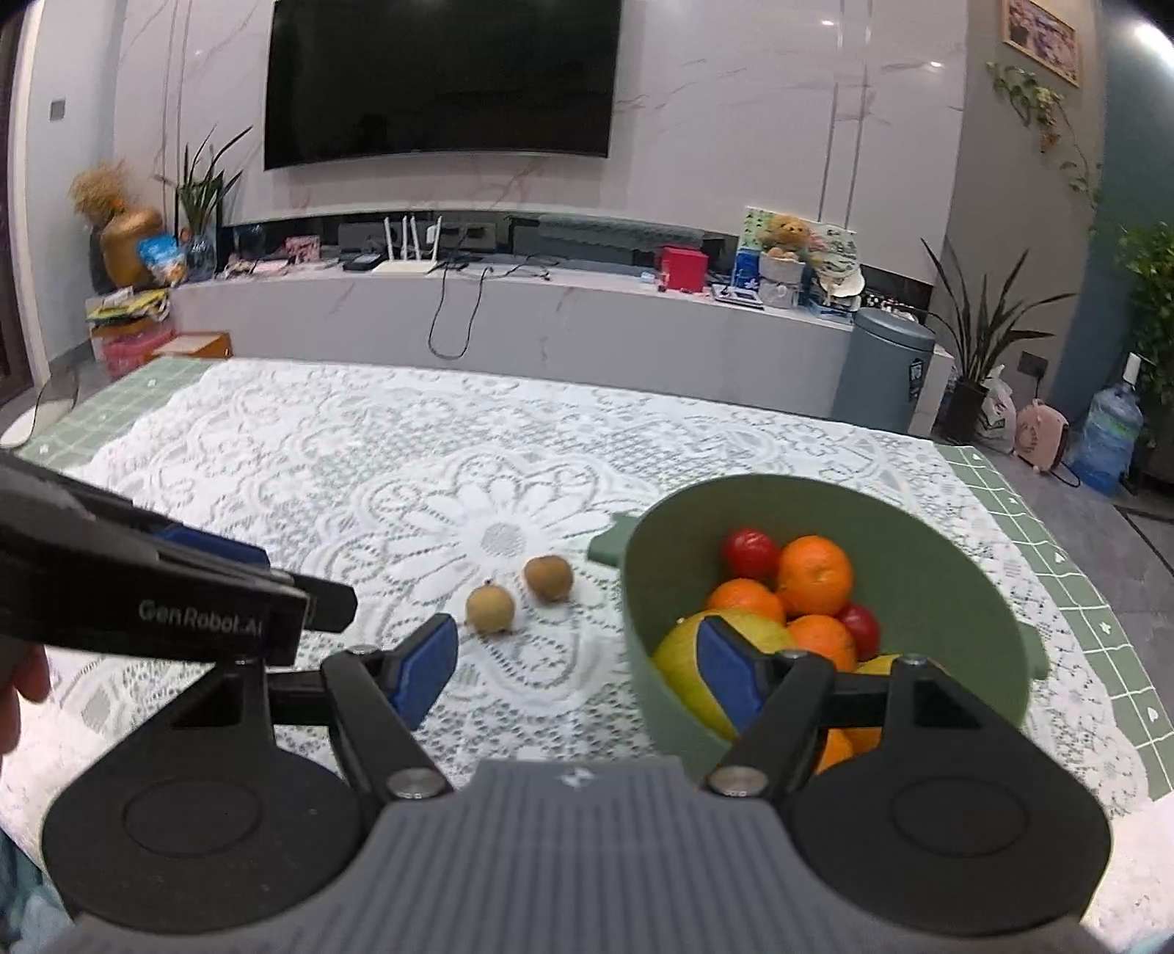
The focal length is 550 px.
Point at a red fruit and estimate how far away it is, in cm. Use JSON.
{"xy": [748, 551], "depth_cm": 27.4}
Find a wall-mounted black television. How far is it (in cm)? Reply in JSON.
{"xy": [365, 78], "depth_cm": 128.3}
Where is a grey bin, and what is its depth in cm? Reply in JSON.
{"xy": [890, 349], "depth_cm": 124.3}
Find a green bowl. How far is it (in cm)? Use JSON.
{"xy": [935, 604], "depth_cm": 24.6}
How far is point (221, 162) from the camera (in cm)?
148.3
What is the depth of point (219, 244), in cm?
168.5
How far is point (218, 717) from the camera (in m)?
0.068
